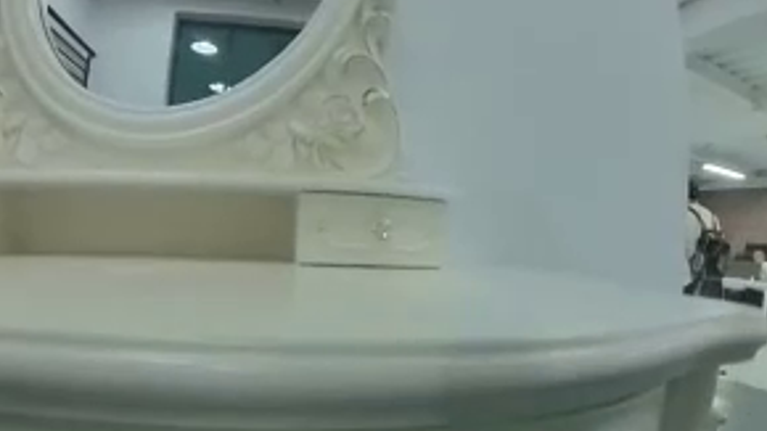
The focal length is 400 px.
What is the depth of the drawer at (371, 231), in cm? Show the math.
Real span: about 16.7 cm
Edge pixels: (296, 228), (444, 234)
Apparent span = sqrt((444 - 296)^2 + (234 - 228)^2) = 148 px
Depth = focal length * real span / apparent span = 400 * 16.7 / 148 = 45.1 cm
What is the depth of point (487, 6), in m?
0.612
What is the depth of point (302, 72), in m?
0.491
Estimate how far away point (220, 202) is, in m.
0.399
